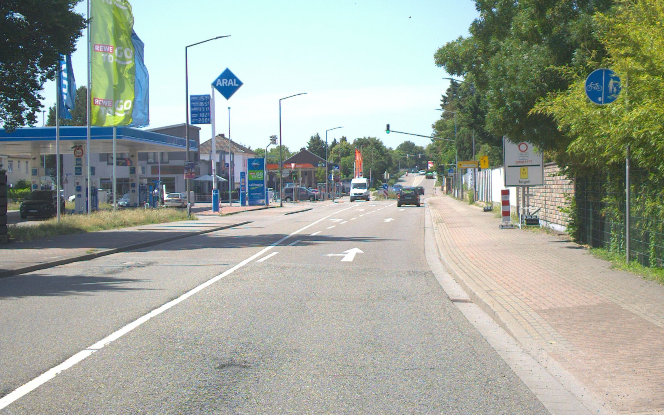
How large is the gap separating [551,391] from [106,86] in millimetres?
40519

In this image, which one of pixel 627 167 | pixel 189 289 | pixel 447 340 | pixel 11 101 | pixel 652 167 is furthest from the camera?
pixel 11 101

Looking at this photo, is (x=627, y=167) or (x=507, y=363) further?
(x=627, y=167)

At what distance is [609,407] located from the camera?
8.62 metres

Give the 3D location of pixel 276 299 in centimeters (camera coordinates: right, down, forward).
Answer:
(-75, 125, 1650)

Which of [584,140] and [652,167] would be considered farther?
[584,140]

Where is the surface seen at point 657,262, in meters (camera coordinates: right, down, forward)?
(5.44, 0.91, 20.35)

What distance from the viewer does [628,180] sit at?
74.6ft

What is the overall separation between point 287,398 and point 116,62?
133ft

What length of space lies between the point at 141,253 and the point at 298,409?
2041 centimetres

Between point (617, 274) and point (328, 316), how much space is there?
5803 mm

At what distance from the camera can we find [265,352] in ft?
37.2

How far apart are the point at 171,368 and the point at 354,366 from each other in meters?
1.57

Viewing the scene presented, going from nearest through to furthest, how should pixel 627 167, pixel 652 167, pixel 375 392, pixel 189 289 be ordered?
pixel 375 392
pixel 189 289
pixel 652 167
pixel 627 167

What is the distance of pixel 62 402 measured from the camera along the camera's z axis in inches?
348

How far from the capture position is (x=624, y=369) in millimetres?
10170

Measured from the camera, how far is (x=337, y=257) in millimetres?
25623

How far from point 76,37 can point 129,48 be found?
1144 cm

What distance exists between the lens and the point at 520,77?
2565 centimetres

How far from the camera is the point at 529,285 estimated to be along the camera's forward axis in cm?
1713

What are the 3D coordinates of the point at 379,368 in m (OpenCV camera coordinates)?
(0.41, 1.36, 10.34)

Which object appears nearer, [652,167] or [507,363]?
[507,363]

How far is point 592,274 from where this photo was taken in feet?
60.7
